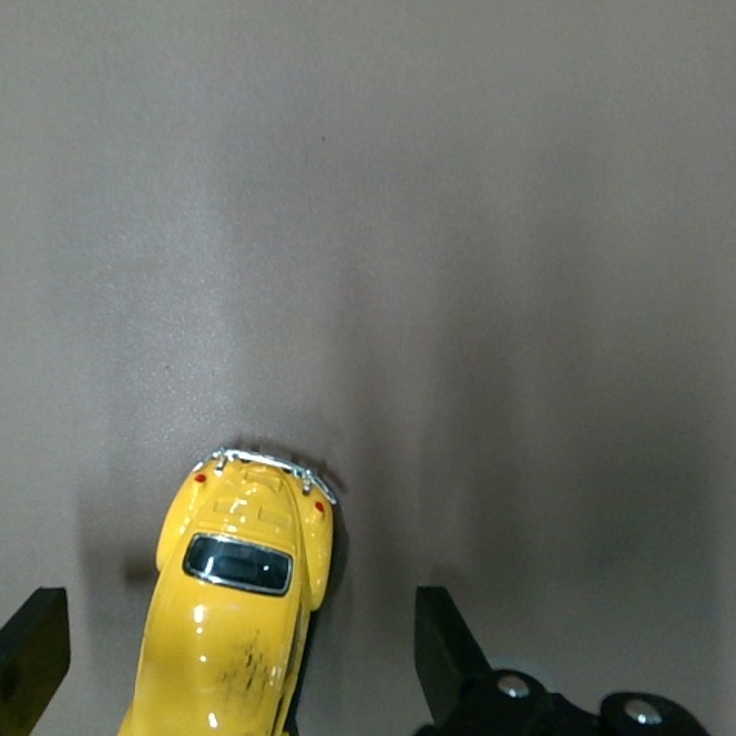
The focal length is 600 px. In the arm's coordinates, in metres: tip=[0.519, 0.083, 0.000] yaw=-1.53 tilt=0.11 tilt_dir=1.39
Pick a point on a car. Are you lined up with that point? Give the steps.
Car: pixel (246, 529)
Where the gripper would land: (243, 599)
Gap right in the image ≈ 0.005 m
Gap up in the image ≈ 0.026 m
Image right, in the arm's axes = (cos(yaw), sin(yaw)) = (cos(-1.53), sin(-1.53)) = (0.041, -0.999)
Image up, in the arm's axes = (-sin(yaw), cos(yaw)) = (0.999, 0.041)
Move = gap right × image right + gap up × image up = 0.005 × (0.041, -0.999) + 0.026 × (0.999, 0.041) = (0.026, -0.004) m
Target = tip + move = (0.519, 0.083) + (0.026, -0.004) = (0.545, 0.079) m
Distance to move = √(0.026² + (-0.004)²) = 0.026 m
Lined up (within 0.02 m)? 0.026 ≥ 0.02, so no
